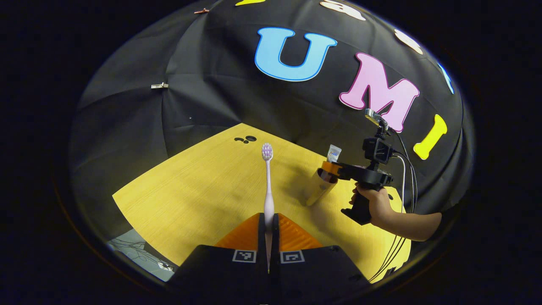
the yellow desktop seen at 199,186 → the tan cup seen at 316,190 length	32 cm
the yellow desktop seen at 199,186 range from camera	33 cm
spatial distance the surface at 339,221 to the surface at 331,223	3 cm
the surface at 362,221 depth from viewpoint	19 cm
the tan cup seen at 316,190 observed depth	35 cm
depth of the surface at 331,223	33 cm
more remote of the surface at 339,221 and the surface at 301,131	the surface at 301,131
the surface at 280,60 rearward offset from the surface at 172,231	24 cm
